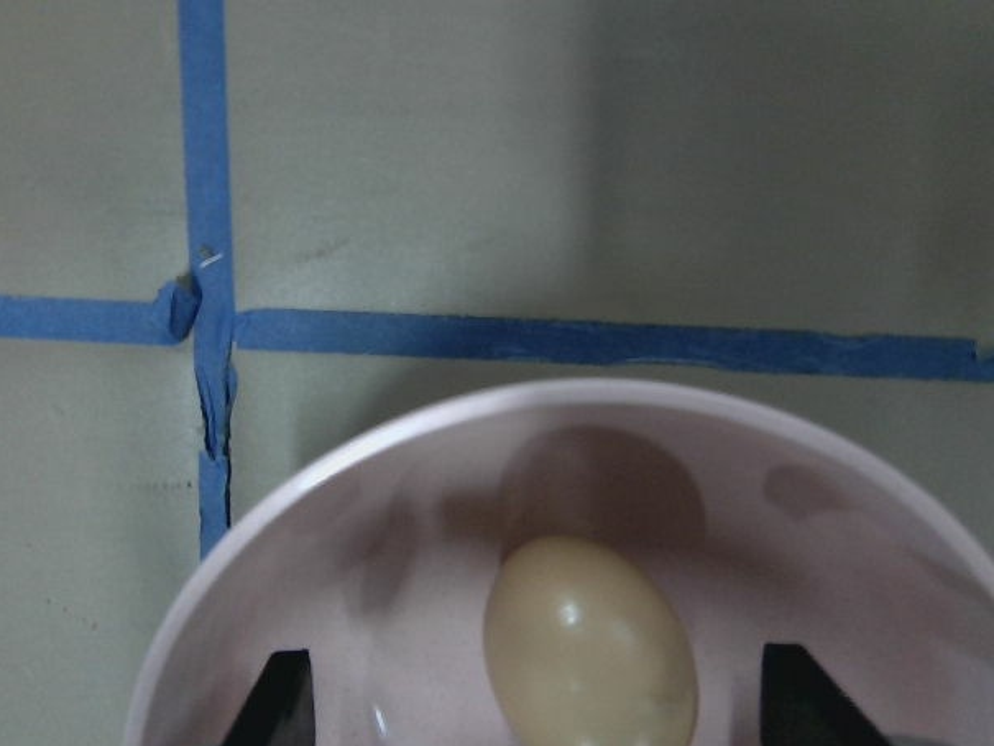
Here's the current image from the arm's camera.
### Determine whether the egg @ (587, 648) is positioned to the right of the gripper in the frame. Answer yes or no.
yes

